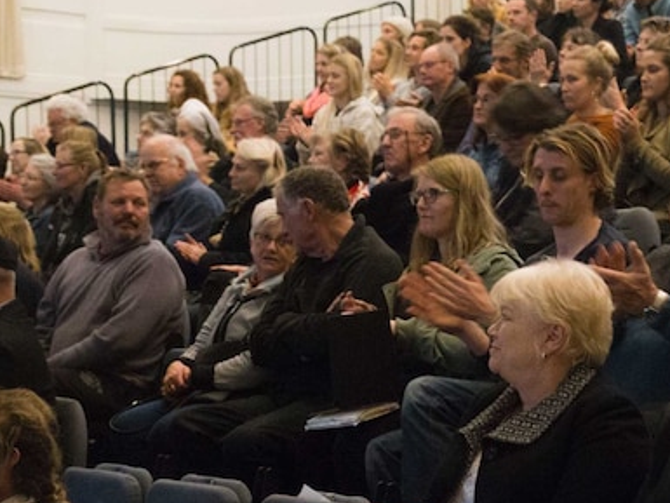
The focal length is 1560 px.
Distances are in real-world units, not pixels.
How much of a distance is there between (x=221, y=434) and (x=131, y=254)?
1.03 metres

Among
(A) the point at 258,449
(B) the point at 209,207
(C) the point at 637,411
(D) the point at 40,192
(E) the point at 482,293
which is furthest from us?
(D) the point at 40,192

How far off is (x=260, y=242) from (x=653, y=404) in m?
2.05

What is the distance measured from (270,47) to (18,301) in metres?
9.36

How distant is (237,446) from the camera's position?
14.8 ft

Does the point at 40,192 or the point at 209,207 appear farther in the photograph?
the point at 40,192

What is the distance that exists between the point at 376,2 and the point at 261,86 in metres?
1.26

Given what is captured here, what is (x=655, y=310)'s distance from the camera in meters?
3.37

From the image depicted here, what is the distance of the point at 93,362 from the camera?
17.5 ft

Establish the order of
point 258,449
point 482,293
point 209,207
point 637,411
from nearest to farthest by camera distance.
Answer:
1. point 637,411
2. point 482,293
3. point 258,449
4. point 209,207

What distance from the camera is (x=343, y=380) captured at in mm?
4251

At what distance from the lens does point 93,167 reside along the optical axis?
7.23m

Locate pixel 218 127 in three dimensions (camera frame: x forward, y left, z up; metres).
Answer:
(9.21, 0.67, 0.71)

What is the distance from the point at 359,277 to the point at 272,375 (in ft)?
1.46

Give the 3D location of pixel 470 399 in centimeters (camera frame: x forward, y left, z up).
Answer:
(397, -35, -38)

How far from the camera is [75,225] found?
7.00m

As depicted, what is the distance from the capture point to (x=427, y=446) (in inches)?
155

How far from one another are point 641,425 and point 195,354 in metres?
2.50

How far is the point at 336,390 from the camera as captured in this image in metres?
4.26

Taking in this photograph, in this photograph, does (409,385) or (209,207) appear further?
(209,207)

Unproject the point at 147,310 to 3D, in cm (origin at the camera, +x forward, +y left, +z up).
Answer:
(535, 63, -20)

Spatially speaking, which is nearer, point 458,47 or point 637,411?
point 637,411

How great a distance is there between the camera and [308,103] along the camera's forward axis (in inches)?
376
